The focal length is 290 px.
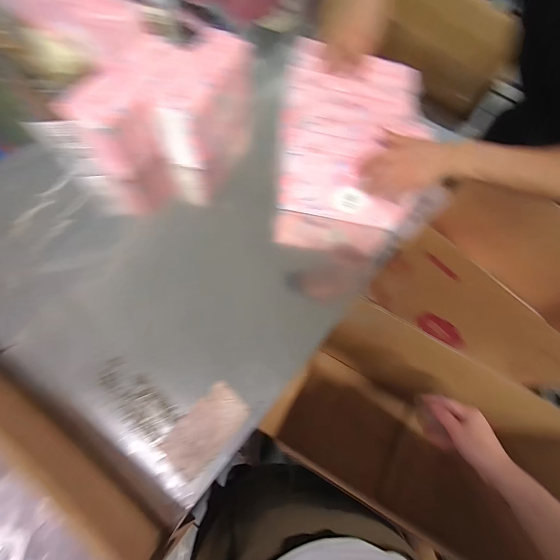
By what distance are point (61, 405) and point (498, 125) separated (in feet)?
3.550

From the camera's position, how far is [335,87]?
1.926ft

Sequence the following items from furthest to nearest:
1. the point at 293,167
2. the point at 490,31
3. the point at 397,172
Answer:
the point at 490,31 > the point at 293,167 > the point at 397,172

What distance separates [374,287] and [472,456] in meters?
0.508

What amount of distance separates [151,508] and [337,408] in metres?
0.497

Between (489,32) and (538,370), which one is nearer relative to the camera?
(538,370)

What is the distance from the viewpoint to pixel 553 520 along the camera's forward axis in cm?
30.0

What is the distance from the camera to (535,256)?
74.2cm

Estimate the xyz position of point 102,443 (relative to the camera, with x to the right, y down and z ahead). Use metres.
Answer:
(-0.269, 0.249, 0.439)

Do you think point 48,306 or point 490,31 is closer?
point 48,306

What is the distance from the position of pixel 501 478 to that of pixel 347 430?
0.438 m

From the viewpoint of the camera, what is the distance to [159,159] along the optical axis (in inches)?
26.13

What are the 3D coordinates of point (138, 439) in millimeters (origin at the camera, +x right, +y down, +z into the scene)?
(-206, 234, 421)

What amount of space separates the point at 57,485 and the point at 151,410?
0.448 feet

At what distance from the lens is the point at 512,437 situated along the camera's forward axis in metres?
0.546

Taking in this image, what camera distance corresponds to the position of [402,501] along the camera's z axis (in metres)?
0.635

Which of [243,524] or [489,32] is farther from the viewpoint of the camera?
[489,32]

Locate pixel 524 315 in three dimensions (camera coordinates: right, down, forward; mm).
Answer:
(482, 70, 547)

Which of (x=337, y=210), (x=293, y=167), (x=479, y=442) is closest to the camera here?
(x=479, y=442)

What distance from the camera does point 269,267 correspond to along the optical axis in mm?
1089

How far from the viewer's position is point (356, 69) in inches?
23.88

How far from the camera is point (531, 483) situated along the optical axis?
1.080ft
